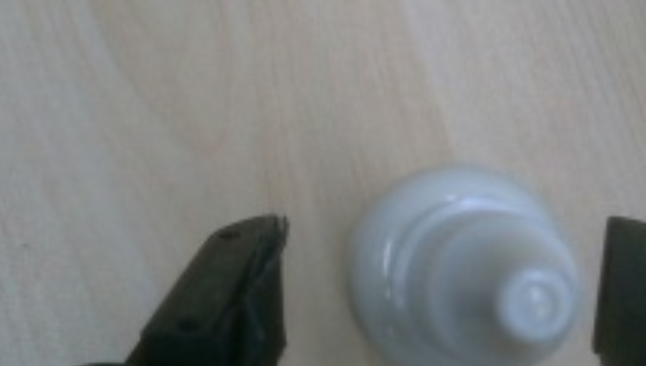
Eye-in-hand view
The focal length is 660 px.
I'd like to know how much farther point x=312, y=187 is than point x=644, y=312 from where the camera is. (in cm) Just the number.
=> 5.4
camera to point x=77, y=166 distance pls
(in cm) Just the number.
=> 13.9
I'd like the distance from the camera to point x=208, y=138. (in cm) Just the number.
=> 13.8
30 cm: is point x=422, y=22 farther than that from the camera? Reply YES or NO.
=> NO
